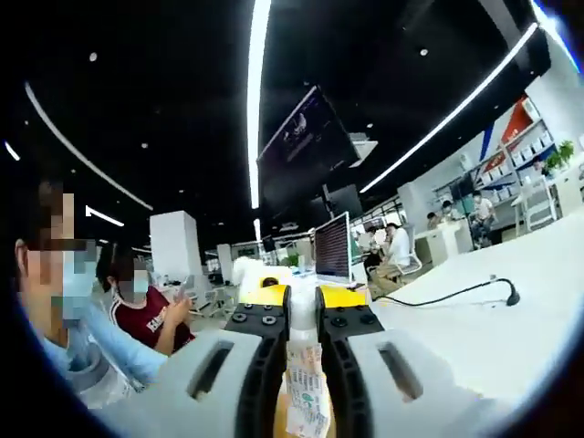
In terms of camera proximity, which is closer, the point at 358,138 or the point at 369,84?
the point at 369,84

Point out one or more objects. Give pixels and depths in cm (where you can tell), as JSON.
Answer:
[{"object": "dark red shirt", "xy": [151, 315]}, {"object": "tube", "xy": [306, 392]}, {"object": "monitor", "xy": [333, 248], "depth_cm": 73.0}]

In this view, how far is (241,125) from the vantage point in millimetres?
2612

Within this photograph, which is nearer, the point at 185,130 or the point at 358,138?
the point at 185,130

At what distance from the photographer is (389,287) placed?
2.11 m

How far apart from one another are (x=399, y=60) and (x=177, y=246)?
5761 mm

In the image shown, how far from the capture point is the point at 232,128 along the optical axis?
2616 mm

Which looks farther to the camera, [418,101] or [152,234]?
[152,234]

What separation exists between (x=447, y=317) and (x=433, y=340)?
0.10 meters

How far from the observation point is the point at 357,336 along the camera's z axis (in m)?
0.06

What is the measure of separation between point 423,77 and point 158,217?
21.627 feet

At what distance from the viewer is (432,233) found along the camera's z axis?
112.09 inches

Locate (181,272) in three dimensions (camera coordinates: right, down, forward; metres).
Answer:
(-2.841, 1.653, 3.757)

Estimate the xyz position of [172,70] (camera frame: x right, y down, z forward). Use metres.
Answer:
(-1.445, -1.504, 1.439)

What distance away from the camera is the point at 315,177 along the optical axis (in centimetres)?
73.0

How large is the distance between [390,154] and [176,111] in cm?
431.8

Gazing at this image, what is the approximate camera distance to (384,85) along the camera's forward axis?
2241mm

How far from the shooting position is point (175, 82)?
1.60 m
